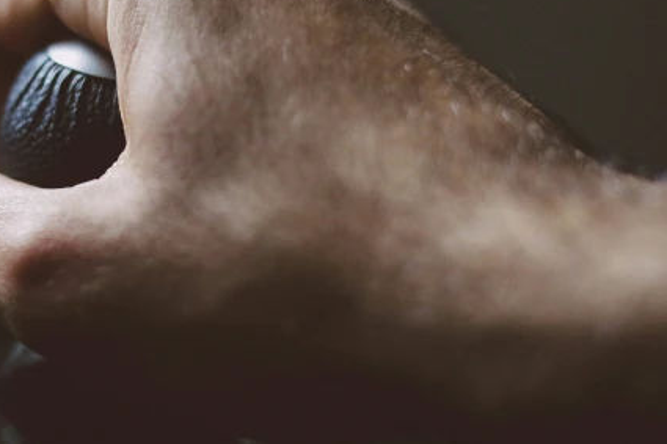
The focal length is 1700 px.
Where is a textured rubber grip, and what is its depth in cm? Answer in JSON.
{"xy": [61, 118], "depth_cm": 44.0}
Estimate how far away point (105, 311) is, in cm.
41.1
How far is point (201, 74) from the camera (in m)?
0.411
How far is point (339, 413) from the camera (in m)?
0.407
